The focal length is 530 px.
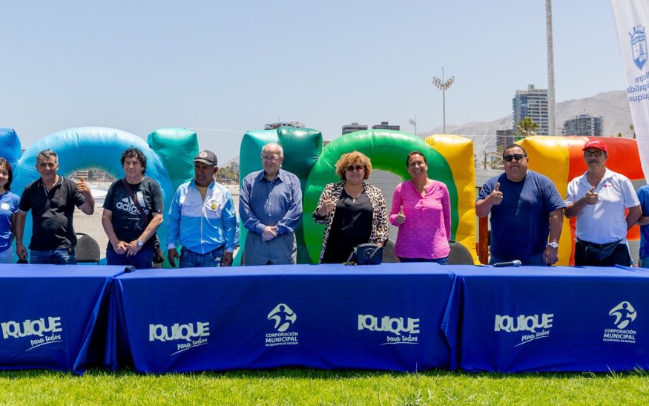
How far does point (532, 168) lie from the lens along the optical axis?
6.54m

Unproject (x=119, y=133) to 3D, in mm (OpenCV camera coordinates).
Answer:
(-2434, -830, 6220)

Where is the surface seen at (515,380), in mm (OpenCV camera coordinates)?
(1180, 1092, 3295)

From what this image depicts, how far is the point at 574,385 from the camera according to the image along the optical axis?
3.23 m

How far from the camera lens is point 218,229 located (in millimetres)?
4350

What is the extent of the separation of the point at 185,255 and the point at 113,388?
1397 mm

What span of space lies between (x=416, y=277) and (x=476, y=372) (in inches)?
28.7

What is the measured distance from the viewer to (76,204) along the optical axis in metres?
4.32

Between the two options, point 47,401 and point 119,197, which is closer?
point 47,401

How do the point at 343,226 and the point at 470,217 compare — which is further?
the point at 470,217

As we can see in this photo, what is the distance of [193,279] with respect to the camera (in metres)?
3.36

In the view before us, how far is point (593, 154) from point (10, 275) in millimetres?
4269

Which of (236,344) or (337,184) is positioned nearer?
(236,344)

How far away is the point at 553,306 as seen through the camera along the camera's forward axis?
340 cm

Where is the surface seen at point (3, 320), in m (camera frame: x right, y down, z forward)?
(-2.03, 0.74, 3.35)

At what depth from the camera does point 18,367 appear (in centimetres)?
343

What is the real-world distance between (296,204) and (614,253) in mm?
2569

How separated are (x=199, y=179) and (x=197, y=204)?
209 millimetres

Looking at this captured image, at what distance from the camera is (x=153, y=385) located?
10.5ft

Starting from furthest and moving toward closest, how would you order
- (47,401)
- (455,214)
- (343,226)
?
(455,214), (343,226), (47,401)

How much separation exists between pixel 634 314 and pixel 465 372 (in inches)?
44.9

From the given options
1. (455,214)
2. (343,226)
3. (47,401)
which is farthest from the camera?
(455,214)

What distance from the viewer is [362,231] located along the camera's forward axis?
4.01 m
